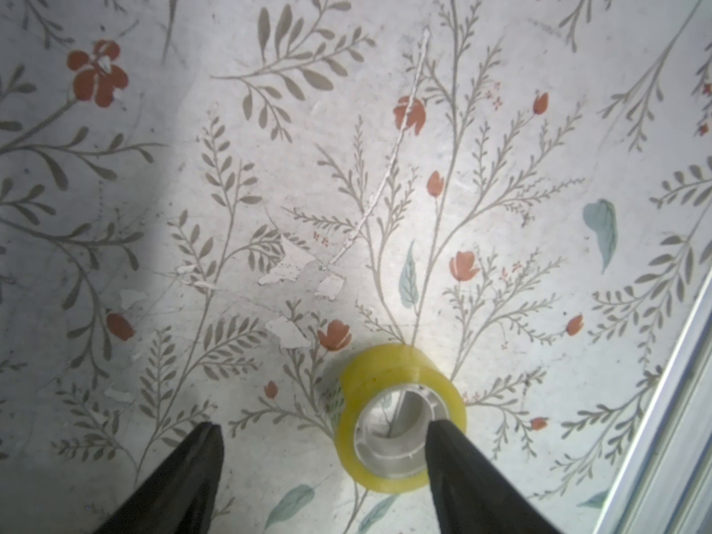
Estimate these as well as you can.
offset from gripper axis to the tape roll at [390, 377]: right by 24mm, up by 9mm
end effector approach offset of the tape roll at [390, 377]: 14mm
